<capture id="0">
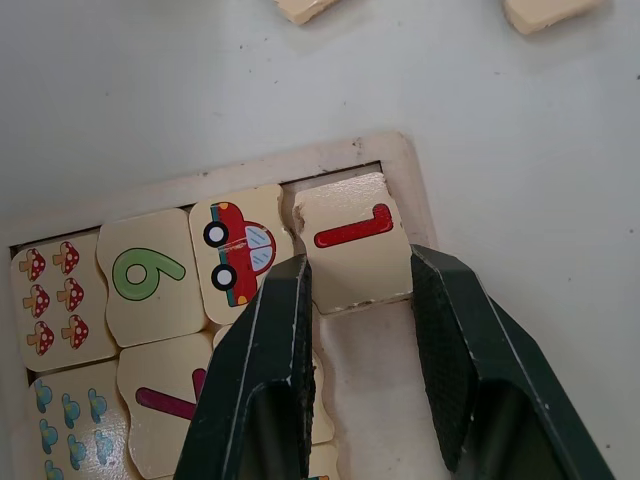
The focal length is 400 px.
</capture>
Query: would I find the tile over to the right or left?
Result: Left
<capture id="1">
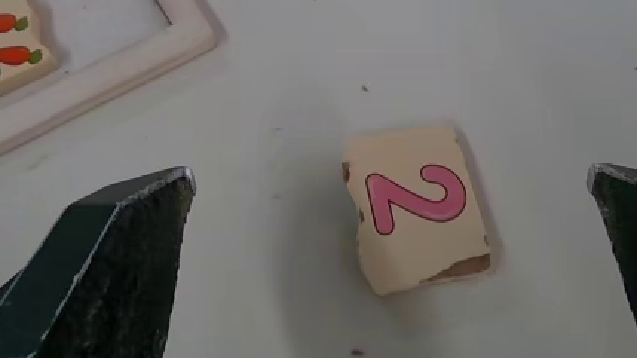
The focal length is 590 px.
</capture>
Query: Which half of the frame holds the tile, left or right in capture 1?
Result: Right
